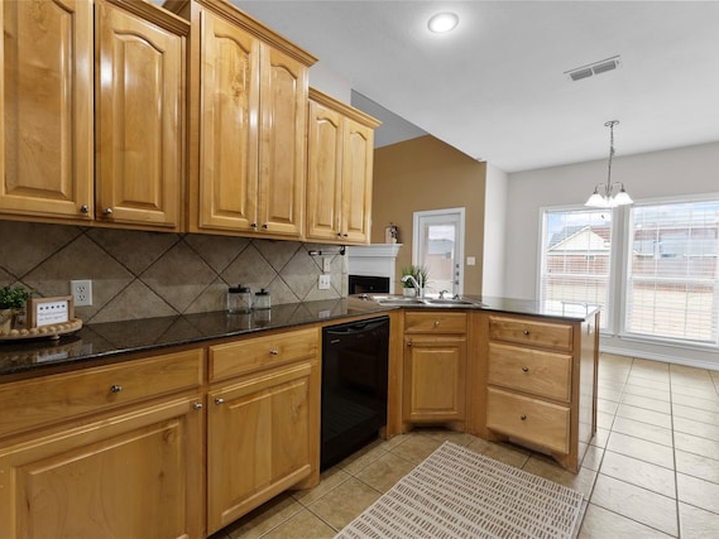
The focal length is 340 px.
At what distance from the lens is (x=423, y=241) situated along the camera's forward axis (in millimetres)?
5654

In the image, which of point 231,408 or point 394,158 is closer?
point 231,408

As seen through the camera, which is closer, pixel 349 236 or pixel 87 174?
pixel 87 174

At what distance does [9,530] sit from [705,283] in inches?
236

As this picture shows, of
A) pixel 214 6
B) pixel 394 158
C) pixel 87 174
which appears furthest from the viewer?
pixel 394 158

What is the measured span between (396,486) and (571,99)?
342cm

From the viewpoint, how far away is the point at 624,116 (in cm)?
336

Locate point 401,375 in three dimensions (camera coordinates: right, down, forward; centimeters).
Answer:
(29, 73, 234)

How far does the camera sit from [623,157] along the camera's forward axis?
4.54m

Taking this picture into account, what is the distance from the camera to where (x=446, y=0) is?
1.95m

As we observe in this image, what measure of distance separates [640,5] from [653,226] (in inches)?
133

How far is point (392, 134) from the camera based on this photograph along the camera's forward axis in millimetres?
5679

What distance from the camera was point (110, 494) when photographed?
1138 millimetres

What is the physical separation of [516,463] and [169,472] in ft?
6.24

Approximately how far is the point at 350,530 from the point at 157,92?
2.11 meters

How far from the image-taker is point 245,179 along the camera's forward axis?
1.75 meters

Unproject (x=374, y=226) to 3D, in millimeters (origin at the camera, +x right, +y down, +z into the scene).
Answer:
(279, -786, 6249)

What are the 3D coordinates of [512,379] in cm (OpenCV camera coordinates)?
(98, 71, 219)

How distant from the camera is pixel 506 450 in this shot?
2.23 m

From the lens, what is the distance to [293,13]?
2087mm

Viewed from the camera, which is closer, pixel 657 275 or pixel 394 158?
pixel 657 275

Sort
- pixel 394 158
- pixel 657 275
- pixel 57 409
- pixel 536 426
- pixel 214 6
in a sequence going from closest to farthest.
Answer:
pixel 57 409 < pixel 214 6 < pixel 536 426 < pixel 657 275 < pixel 394 158

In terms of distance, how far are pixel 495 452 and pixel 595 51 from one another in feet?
9.24
